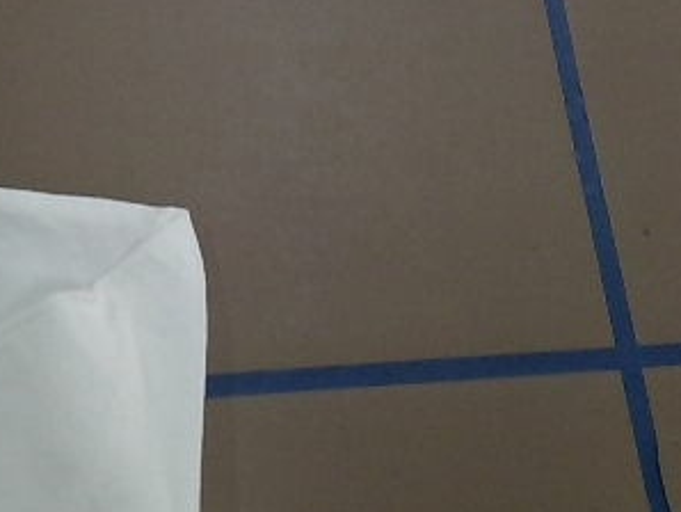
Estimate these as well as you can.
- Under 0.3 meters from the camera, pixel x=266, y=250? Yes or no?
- No
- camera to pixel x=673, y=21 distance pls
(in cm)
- Approx. 54 centimeters
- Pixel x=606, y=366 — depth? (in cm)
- Approx. 47 centimeters
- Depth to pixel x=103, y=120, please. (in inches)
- Approx. 18 inches
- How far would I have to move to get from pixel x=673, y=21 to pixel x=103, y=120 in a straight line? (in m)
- Approx. 0.28 meters
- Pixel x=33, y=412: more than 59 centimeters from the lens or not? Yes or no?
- No
